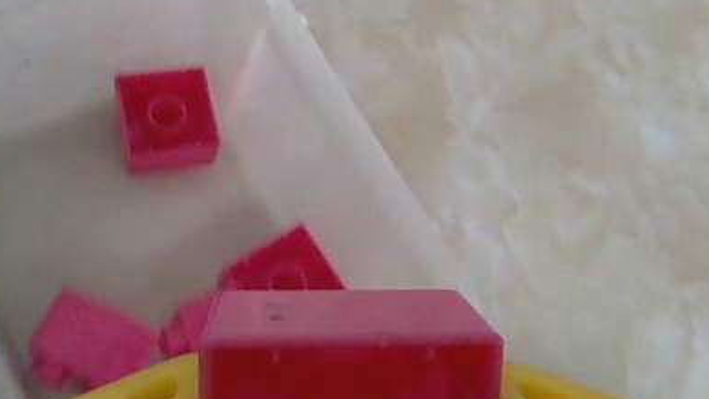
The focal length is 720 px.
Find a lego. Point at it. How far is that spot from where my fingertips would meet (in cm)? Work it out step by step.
Where the fingertips would meet: at (347, 398), depth: about 9.4 cm
Lego: at (164, 104), depth: about 25.1 cm
Ahead = object depth - fingertip depth = 25.1 - 9.4 = 15.7 cm
Right of the fingertips: about -6.2 cm
Down from the fingertips: about -4.6 cm
Distance = sqrt(ahead^2 + right^2 + down^2) = sqrt(15.7^2 + (-6.2)^2 + (-4.6)^2) = 17.5 cm
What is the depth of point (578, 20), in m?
0.360
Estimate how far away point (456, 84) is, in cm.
32.2
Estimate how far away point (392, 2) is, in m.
0.330
